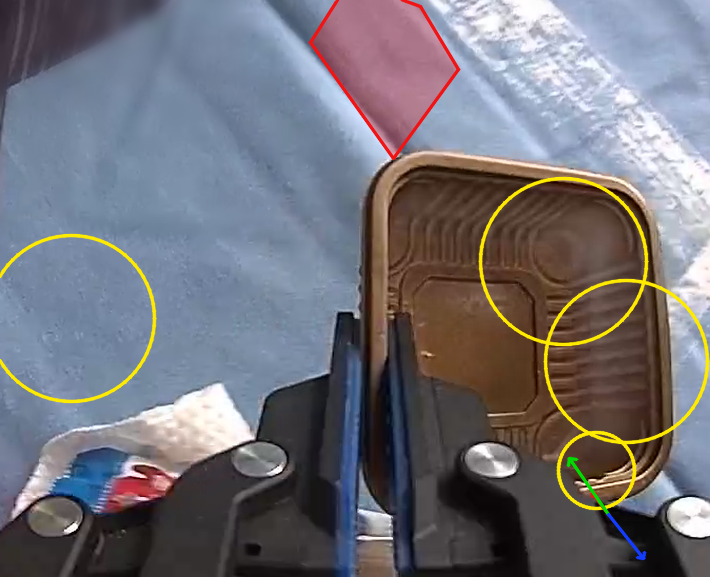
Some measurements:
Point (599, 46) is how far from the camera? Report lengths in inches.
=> 8.6 inches
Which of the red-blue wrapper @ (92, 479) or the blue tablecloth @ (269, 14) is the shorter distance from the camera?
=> the red-blue wrapper
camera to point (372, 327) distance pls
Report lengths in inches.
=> 4.5 inches
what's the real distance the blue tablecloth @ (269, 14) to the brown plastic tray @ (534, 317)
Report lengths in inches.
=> 5.6 inches
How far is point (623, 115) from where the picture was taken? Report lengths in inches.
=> 8.5 inches
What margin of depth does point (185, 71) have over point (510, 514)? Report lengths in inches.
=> 5.3 inches
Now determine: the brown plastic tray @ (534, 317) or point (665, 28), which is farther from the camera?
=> point (665, 28)
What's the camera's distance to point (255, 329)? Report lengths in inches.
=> 7.9 inches
